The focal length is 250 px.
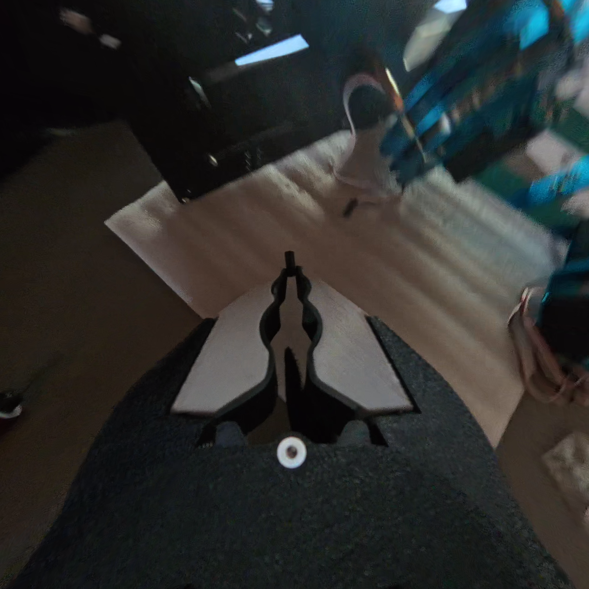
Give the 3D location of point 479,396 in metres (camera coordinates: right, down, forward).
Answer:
(0.133, 0.073, 0.178)

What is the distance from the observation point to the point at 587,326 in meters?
0.16

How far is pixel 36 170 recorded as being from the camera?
19.1cm

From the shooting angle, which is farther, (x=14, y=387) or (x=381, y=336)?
(x=14, y=387)

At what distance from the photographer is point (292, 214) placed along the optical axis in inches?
7.98

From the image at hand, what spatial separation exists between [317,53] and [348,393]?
0.17m

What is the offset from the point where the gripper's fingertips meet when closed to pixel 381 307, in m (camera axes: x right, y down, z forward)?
(0.067, 0.025, 0.036)

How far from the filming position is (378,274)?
7.69 inches

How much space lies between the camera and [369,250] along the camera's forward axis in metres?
0.20

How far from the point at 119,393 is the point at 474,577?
17.9 centimetres

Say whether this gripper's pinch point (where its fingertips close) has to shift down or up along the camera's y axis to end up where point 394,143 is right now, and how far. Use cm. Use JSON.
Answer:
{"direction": "up", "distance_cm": 8.6}

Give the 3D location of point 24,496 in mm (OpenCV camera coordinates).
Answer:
(-145, 109, 133)

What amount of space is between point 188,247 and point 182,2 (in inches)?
4.95

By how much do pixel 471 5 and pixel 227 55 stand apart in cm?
14.2

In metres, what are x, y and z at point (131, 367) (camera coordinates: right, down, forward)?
(-0.105, 0.047, 0.158)

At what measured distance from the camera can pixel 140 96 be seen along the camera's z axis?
0.11m

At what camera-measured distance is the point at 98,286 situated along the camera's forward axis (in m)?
0.17

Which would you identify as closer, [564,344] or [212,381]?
[212,381]

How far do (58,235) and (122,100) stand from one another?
12.9 centimetres

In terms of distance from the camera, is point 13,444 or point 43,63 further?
point 43,63

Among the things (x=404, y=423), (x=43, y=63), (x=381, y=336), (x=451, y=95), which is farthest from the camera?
(x=43, y=63)

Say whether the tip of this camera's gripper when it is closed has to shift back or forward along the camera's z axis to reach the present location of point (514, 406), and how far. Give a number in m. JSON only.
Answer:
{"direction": "forward", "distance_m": 0.027}

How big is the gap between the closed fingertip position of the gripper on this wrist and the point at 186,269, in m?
0.08

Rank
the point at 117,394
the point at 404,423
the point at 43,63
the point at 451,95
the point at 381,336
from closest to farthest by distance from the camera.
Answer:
the point at 404,423, the point at 381,336, the point at 451,95, the point at 117,394, the point at 43,63

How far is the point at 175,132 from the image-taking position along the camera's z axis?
13.1cm

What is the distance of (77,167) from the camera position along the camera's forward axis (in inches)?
7.73

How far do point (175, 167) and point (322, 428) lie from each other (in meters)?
0.19
